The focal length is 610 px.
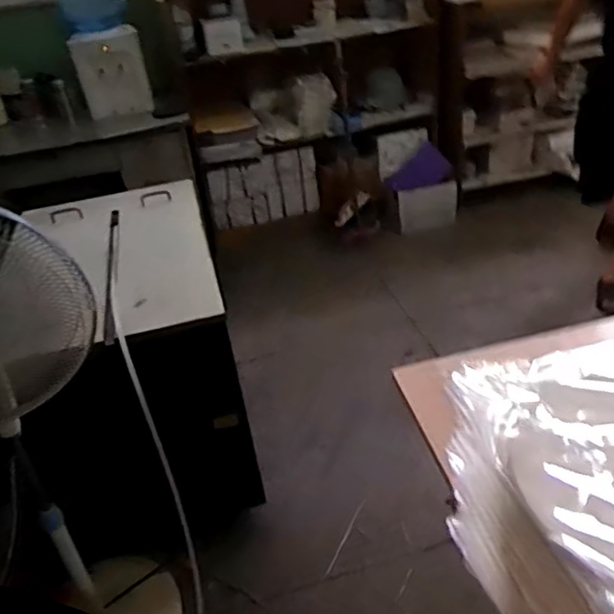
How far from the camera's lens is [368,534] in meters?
1.579

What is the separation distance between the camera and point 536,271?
2459 mm

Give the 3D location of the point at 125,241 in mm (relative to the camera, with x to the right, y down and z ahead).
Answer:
(-488, -177, 1652)

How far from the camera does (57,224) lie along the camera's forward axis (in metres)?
1.695

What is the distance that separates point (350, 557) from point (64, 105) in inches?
77.62

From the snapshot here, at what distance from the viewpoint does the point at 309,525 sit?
5.289 feet

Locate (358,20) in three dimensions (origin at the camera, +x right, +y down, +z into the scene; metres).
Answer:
(0.216, -1.209, 2.586)

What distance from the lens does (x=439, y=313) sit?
8.091 ft

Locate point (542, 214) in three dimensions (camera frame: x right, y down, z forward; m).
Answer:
(0.948, -0.371, 2.471)

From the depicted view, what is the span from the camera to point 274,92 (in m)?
2.667

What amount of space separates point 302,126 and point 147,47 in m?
0.688

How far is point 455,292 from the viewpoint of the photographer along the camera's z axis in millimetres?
2458

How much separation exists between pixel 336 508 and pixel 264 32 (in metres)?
1.984

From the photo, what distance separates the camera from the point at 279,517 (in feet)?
5.356

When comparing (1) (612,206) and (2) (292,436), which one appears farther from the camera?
(1) (612,206)

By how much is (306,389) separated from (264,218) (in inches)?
40.68

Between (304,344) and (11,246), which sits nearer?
(11,246)

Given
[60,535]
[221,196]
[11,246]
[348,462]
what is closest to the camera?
[11,246]

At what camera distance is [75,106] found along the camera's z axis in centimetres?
244.5

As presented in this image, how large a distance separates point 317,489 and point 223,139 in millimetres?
1453

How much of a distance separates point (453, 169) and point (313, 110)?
27.66 inches

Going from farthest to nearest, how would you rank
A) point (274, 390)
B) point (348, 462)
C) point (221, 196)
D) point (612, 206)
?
point (221, 196) → point (612, 206) → point (274, 390) → point (348, 462)

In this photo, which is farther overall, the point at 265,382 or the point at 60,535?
the point at 265,382
